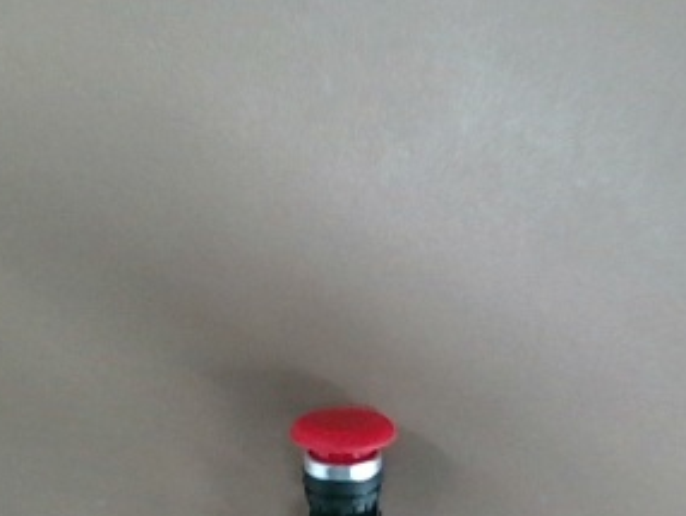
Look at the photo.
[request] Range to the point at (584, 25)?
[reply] The point at (584, 25) sits about 343 mm away.
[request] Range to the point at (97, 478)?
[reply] The point at (97, 478) sits about 364 mm away.
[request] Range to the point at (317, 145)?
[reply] The point at (317, 145) sits about 350 mm away.
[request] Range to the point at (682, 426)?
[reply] The point at (682, 426) sits about 350 mm away.
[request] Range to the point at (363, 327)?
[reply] The point at (363, 327) sits about 354 mm away.
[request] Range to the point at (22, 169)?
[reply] The point at (22, 169) sits about 357 mm away.
